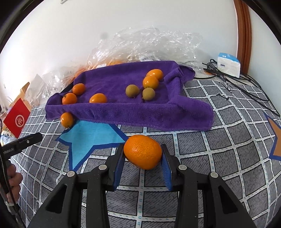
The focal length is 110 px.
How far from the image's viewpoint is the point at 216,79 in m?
0.233

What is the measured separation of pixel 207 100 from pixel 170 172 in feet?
0.556

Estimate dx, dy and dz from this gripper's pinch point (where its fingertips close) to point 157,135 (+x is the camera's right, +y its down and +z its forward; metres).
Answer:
(0.020, -0.015, 0.021)

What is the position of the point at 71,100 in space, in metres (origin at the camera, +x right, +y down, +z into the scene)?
(-0.172, -0.047, 0.218)

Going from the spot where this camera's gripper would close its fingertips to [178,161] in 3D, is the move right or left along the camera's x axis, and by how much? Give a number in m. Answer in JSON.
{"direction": "right", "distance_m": 0.030}

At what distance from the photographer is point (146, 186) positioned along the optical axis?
0.102 m

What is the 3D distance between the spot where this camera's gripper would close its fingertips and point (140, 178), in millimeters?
36

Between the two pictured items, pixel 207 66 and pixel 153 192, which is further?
pixel 207 66

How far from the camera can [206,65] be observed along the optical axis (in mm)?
311

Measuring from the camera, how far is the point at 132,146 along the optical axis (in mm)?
98

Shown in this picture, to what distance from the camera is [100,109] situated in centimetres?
16.1

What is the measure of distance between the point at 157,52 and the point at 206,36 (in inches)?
10.18

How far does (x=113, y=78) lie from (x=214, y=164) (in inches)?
12.82

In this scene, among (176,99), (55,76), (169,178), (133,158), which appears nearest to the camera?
(169,178)

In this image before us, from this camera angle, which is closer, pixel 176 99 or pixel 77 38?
pixel 176 99

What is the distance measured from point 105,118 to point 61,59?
0.579 metres

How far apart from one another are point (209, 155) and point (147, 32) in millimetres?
439

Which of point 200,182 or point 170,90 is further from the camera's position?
point 170,90

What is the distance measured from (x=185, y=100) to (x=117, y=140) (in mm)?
111

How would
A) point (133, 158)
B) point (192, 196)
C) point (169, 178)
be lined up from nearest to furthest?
point (192, 196) → point (169, 178) → point (133, 158)

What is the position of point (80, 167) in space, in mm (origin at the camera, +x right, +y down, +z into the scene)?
(-89, 70, 126)

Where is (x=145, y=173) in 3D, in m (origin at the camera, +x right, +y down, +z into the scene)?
(0.004, 0.062, 0.114)

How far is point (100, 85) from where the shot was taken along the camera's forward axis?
0.931ft

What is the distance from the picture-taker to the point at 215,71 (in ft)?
0.861

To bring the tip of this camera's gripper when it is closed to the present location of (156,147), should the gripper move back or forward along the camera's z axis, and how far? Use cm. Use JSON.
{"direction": "back", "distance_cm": 3.0}

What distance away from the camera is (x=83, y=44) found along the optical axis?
37.0 cm

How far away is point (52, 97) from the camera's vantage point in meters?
0.232
